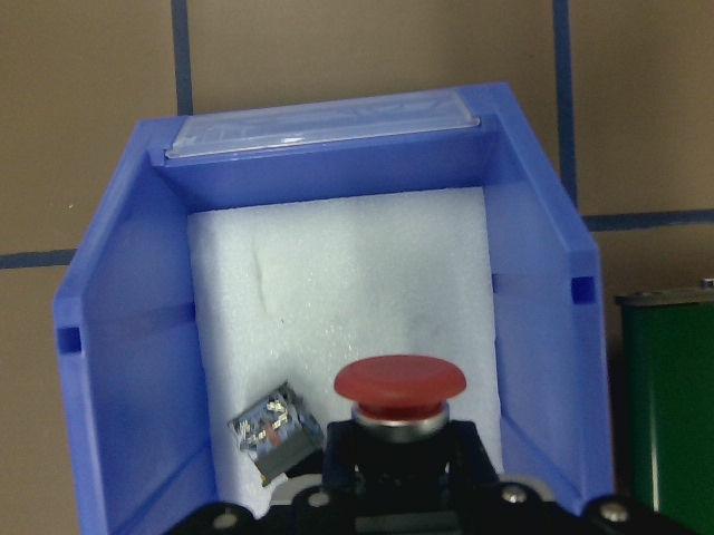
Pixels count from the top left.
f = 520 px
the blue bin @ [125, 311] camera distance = 22 cm
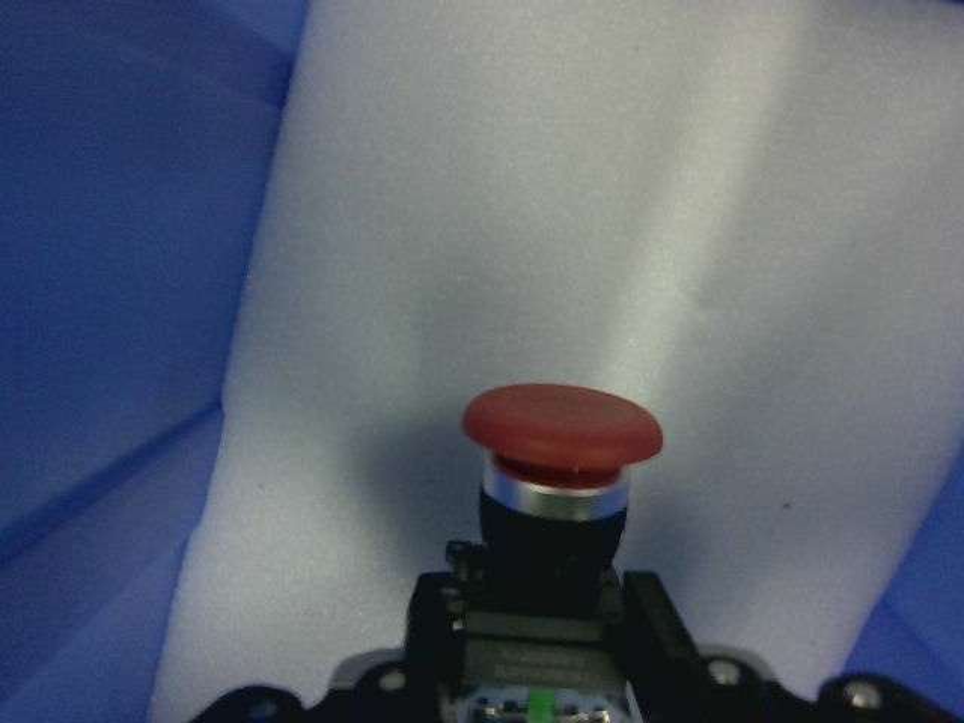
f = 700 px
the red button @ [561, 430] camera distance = 14 cm
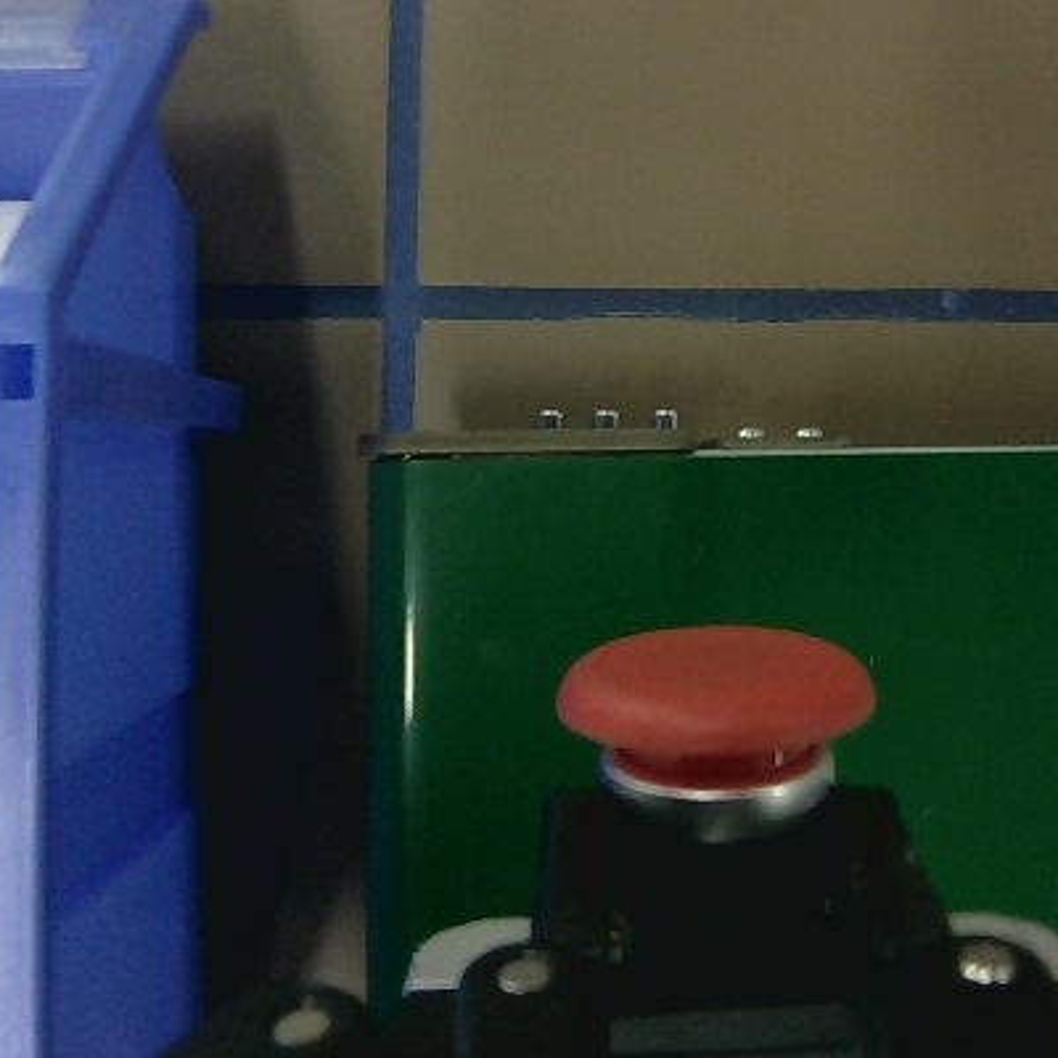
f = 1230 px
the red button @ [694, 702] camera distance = 15 cm
